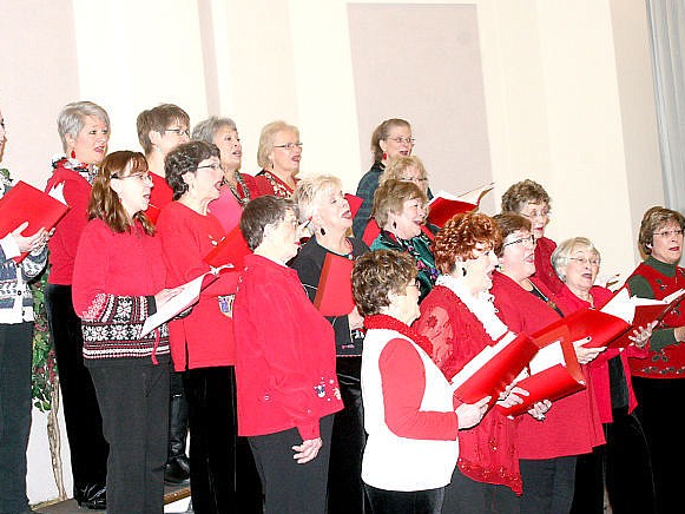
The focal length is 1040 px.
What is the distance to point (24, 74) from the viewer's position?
16.7 ft

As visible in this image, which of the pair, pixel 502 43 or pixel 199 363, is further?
pixel 502 43

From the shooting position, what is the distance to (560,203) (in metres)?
8.06

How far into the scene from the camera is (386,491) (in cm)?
315

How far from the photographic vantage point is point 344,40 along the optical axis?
23.3 feet

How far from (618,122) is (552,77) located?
64cm

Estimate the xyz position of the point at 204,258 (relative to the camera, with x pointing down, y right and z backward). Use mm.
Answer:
(6, -475, -3570)

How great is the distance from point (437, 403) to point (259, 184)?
177cm

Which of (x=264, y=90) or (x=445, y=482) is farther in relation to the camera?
(x=264, y=90)

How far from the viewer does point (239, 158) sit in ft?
14.5

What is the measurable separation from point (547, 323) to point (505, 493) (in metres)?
0.71

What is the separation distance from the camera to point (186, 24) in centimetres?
565

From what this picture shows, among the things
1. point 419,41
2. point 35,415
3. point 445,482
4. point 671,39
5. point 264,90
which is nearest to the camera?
point 445,482

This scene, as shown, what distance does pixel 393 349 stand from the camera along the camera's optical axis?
10.2ft

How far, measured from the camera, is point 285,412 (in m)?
3.26

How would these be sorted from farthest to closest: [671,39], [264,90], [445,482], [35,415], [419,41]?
[671,39] → [419,41] → [264,90] → [35,415] → [445,482]

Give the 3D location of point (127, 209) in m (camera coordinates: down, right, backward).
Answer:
(-0.16, -0.74, -3.57)

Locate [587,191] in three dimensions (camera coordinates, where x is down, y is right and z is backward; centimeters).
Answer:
(-50, 187, -797)

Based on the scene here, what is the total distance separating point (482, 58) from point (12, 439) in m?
5.24

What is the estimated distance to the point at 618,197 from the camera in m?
7.85

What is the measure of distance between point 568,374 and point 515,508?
1.85 ft

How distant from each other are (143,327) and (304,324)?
0.57m

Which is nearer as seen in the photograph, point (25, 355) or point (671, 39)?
point (25, 355)
